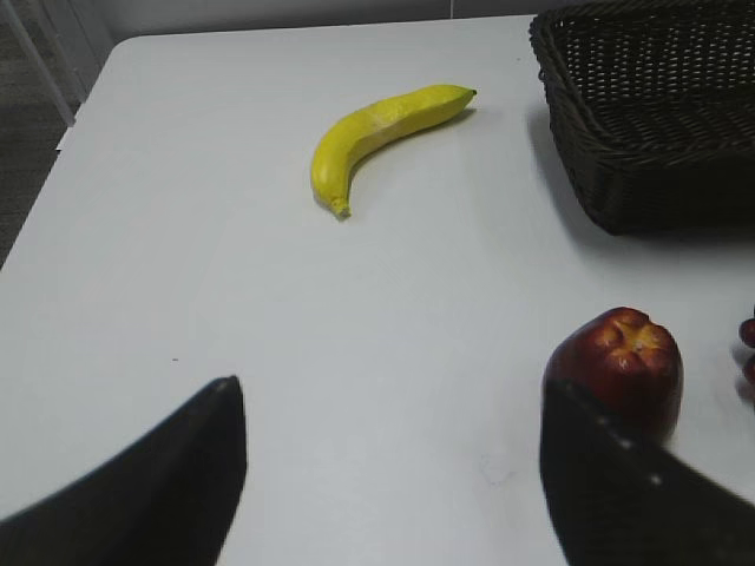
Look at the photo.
**Question:** How far in the gripper's pointing direction does the apple at (619, 367) lie beyond the fingertips? No need to be exact.
**Answer:** Roughly 6 inches.

**Question:** Looking at the image, is the apple at (619, 367) situated on the gripper's left or right?
**Answer:** Right.

